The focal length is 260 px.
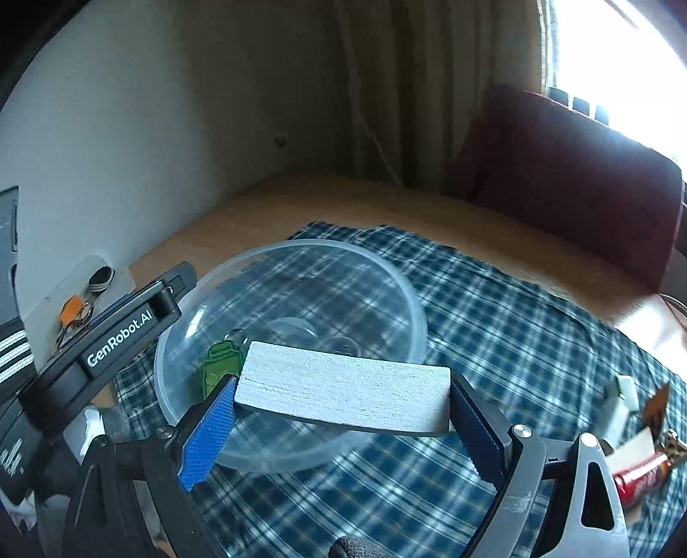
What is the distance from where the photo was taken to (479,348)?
201mm

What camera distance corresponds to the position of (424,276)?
27.2 centimetres

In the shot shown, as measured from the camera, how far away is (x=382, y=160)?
2.019ft

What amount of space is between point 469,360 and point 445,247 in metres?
0.162

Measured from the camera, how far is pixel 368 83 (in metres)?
0.498

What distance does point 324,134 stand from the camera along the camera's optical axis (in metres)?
0.609

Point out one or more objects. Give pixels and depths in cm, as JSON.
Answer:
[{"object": "blue plaid cloth", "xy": [494, 309], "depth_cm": 22.9}, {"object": "white wooden block", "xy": [344, 391], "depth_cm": 10.2}]

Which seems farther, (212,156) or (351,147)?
(351,147)

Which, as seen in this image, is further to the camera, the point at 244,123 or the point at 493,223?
the point at 244,123

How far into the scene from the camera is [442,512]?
117mm

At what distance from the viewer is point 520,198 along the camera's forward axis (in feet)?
1.287

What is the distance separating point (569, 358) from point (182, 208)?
0.659 metres

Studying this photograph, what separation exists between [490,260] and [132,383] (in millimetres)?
426

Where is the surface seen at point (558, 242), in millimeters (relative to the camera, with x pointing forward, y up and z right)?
(310, 92, 337)

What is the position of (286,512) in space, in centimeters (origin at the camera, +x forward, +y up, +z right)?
(12.6, -13.5, -3.8)

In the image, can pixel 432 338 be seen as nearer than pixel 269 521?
No

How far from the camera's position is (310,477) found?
0.143m

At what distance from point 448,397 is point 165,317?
0.128 meters
